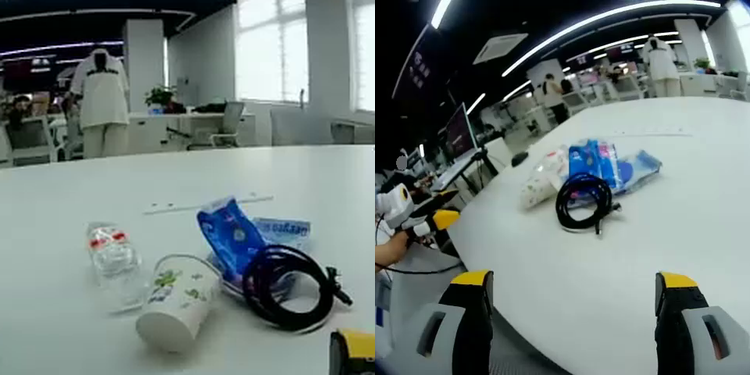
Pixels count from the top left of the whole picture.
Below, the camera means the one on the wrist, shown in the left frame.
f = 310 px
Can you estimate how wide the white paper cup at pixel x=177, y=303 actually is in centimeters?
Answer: 5.5 cm
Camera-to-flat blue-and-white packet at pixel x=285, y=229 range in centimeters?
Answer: 46.6 cm
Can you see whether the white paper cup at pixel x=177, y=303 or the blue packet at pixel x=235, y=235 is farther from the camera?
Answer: The blue packet
